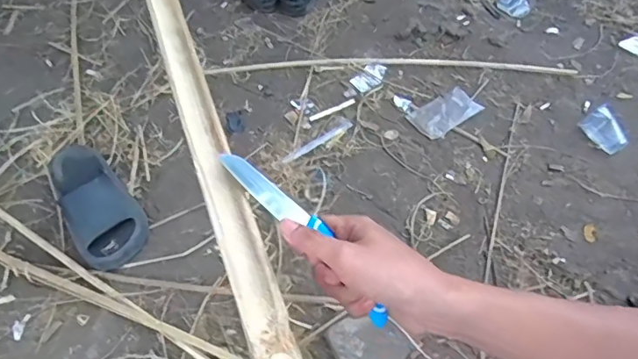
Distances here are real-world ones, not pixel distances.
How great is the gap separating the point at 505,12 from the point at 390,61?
0.374 m

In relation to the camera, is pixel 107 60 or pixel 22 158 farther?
pixel 107 60

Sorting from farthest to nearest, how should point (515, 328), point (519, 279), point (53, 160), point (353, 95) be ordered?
point (353, 95)
point (53, 160)
point (519, 279)
point (515, 328)

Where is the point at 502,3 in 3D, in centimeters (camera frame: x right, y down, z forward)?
(49.6, -47.4, 137.7)

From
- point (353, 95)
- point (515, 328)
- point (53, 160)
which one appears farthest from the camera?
point (353, 95)

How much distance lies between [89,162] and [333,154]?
482 millimetres

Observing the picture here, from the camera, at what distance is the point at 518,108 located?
114.9 centimetres

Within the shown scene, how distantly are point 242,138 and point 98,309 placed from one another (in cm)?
43.2

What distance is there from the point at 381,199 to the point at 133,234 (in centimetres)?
46.5

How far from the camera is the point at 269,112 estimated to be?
1.154m

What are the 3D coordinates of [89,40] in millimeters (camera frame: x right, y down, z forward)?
(-550, -334, 1265)

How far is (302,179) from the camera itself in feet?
3.399

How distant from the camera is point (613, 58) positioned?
124.2 cm

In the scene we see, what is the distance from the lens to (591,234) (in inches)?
37.70

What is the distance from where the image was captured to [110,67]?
1219 millimetres

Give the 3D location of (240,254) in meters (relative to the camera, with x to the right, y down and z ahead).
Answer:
(-0.059, 0.057, 0.398)

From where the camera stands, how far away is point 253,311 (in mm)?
376

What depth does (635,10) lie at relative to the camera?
1408mm

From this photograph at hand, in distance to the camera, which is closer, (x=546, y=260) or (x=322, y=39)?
(x=546, y=260)

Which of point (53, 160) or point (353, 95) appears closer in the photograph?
point (53, 160)

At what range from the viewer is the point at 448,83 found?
1199 mm

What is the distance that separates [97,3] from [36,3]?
16.4cm

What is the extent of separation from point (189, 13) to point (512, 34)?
821 millimetres
